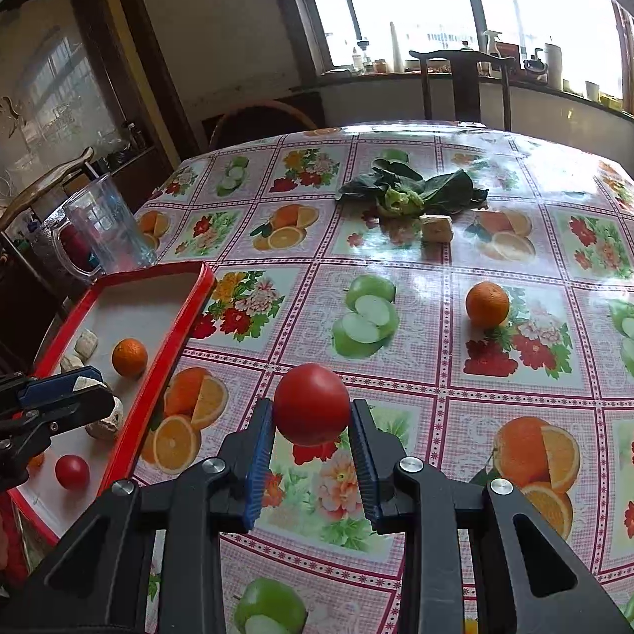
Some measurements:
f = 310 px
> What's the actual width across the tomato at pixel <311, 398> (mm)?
I'd say 29 millimeters.
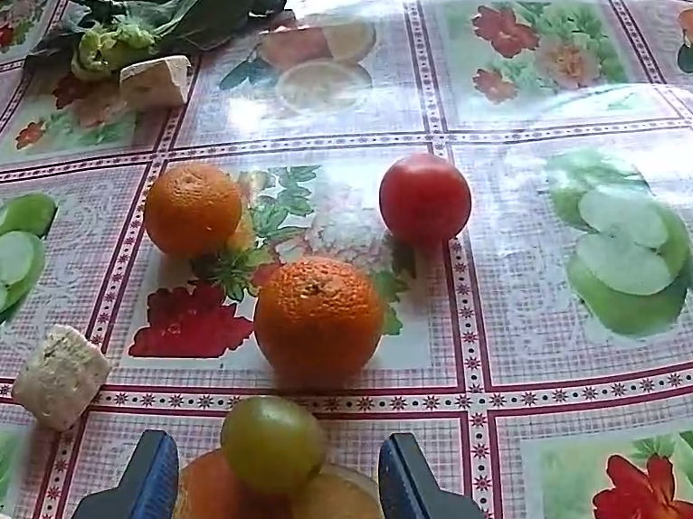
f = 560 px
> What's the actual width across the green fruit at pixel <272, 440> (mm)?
I'd say 27 millimeters.
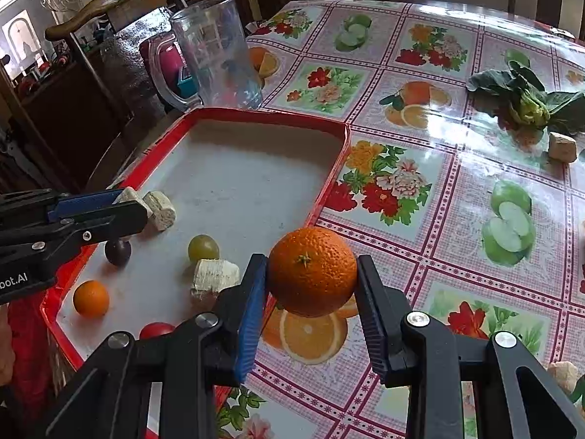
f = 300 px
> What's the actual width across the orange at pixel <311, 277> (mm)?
I'd say 33 millimeters.
